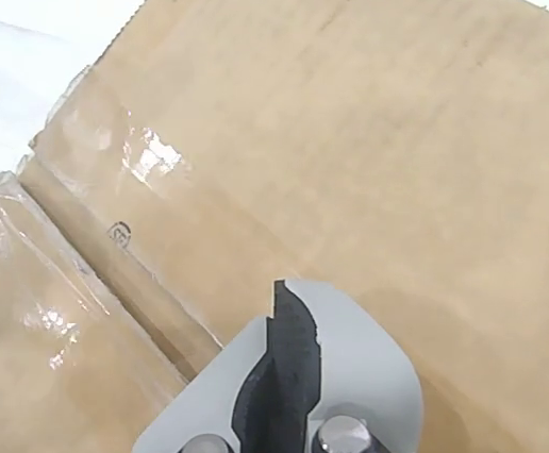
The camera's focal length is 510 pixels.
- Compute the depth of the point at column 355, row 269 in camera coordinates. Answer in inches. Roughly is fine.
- 5 inches
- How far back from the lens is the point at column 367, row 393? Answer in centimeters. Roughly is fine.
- 8 centimeters
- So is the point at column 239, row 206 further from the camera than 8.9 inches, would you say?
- no
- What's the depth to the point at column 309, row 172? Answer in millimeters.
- 141 millimeters
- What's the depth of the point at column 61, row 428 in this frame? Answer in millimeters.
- 136 millimeters
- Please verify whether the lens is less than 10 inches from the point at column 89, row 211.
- yes
